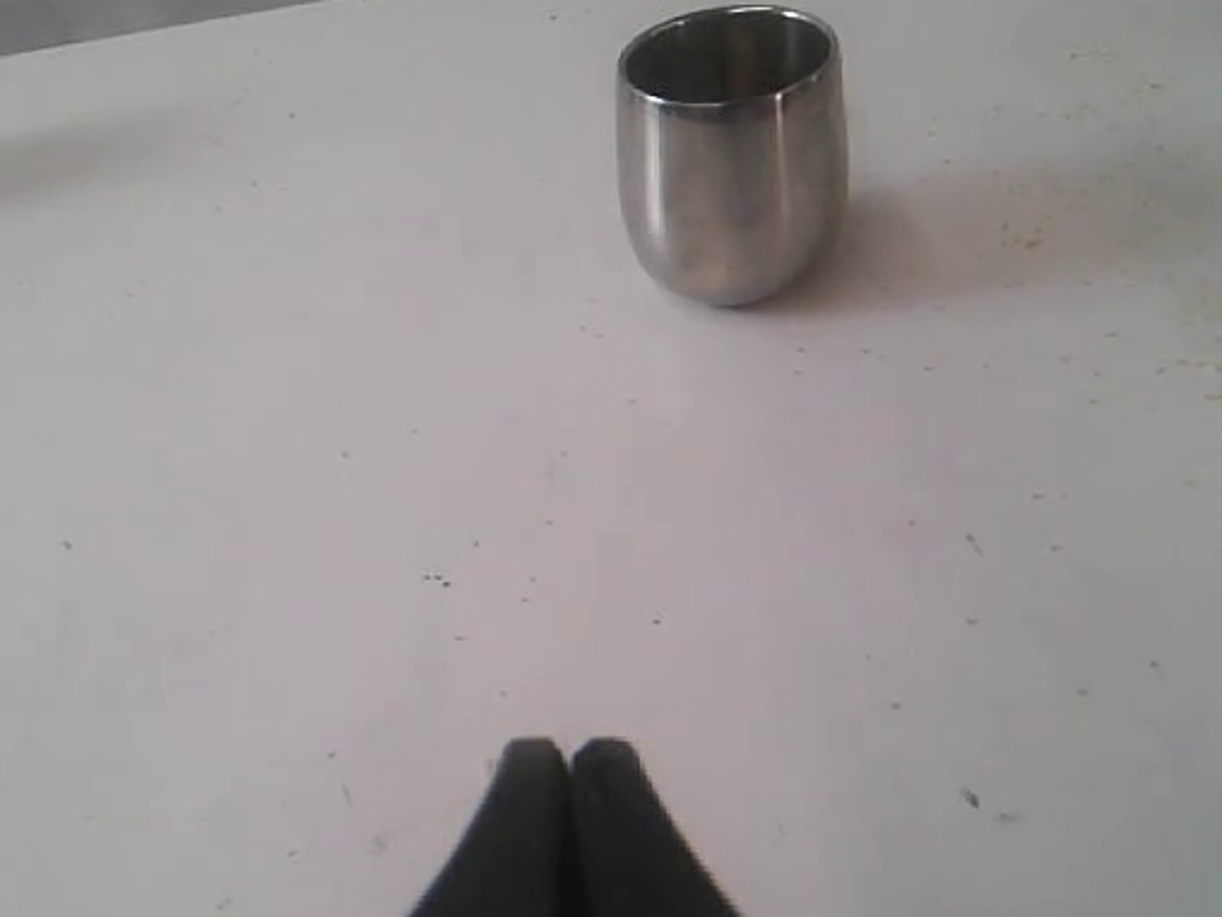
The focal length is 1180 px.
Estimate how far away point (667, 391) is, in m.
0.425
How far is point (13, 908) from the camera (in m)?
0.294
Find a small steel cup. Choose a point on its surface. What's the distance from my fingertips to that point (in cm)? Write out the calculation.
Where the fingertips would meet: at (567, 825), depth ≈ 12.0 cm
Small steel cup: at (732, 150), depth ≈ 41.0 cm
Forward = object depth - fingertip depth = 41.0 - 12.0 = 29.0 cm
Right of the fingertips ≈ 6.1 cm
Down from the fingertips ≈ -15.6 cm
Total distance = √(forward² + right² + down²) = √(29.0² + 6.1² + (-15.6)²) = 33.5 cm
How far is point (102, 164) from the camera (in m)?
0.645
